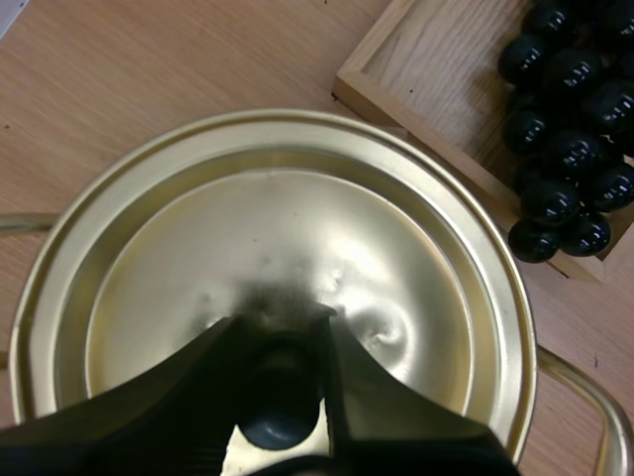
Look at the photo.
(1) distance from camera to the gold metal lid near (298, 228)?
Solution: 13.7 cm
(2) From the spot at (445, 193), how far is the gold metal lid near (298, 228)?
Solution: 5.1 cm
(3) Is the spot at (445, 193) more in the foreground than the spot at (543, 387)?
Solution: yes
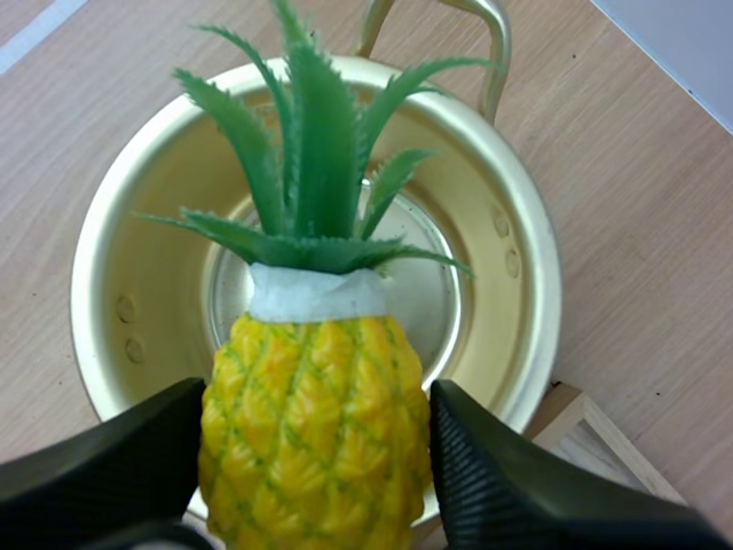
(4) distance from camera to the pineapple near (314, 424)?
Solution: 8.5 cm
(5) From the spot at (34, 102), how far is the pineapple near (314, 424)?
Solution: 25.3 cm
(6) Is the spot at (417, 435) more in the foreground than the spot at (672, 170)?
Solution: yes
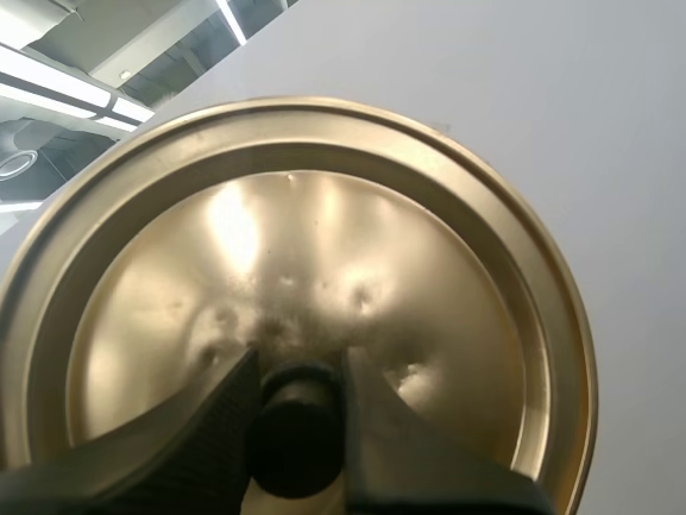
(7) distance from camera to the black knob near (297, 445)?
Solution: 11.3 cm
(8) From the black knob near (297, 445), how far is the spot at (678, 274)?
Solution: 37.0 cm
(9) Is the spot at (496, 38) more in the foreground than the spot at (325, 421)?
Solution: no
